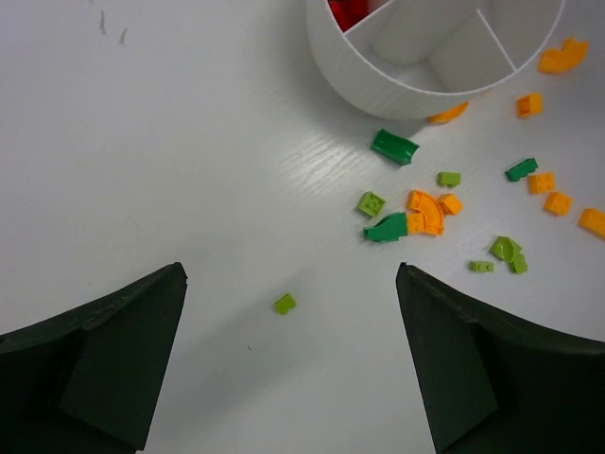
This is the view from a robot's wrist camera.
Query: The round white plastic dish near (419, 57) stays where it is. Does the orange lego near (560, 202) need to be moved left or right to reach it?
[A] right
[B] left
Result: [B] left
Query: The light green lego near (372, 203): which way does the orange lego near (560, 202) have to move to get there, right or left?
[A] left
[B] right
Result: [A] left
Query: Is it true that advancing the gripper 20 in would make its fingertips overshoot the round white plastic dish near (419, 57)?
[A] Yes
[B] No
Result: [A] Yes
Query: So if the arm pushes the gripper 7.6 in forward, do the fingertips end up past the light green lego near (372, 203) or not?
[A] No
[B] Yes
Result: [B] Yes
